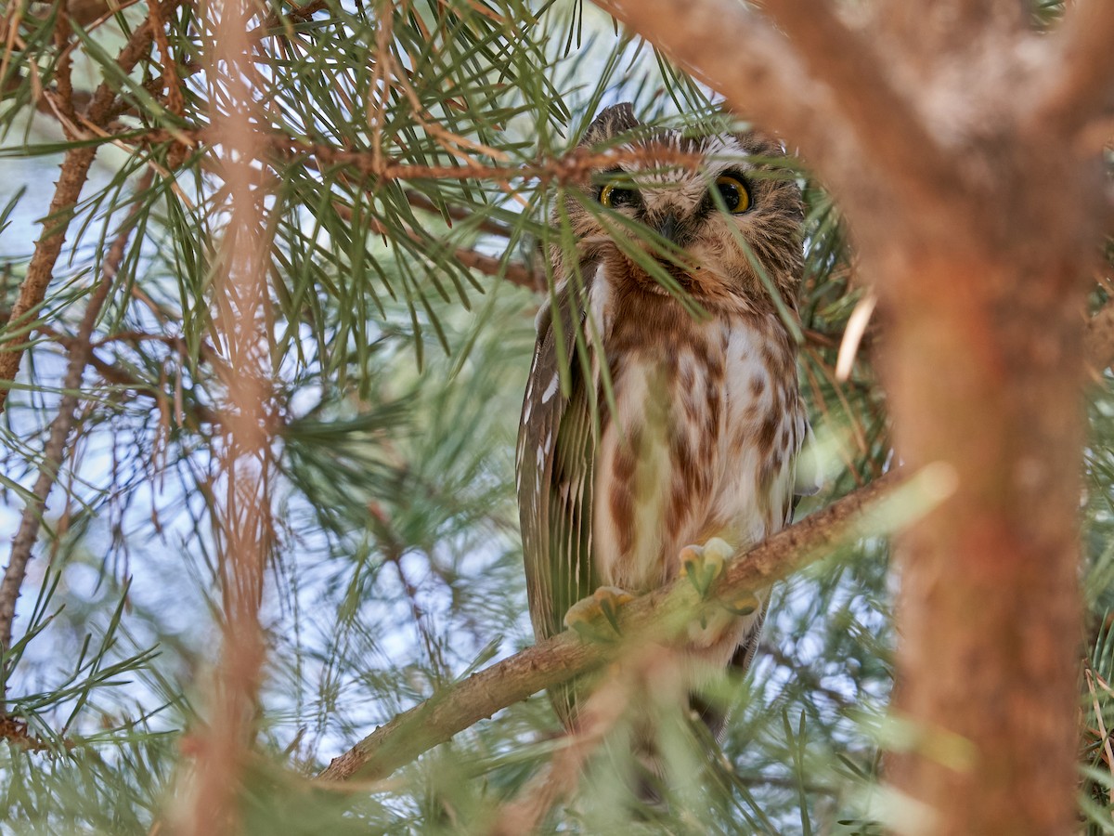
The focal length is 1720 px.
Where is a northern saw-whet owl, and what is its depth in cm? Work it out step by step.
Position in the image: (664, 380)
Endpoints: (570, 724), (695, 139)
Apparent size = √((695 - 570)² + (724 - 139)²) = 598 px
Real size ≈ 17.3 cm
Distance from the camera = focal length · real size / apparent size = 1720 · 17.3 / 598 = 49.8 cm
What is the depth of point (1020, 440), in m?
0.271
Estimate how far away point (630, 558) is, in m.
0.495
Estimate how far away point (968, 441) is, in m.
0.272
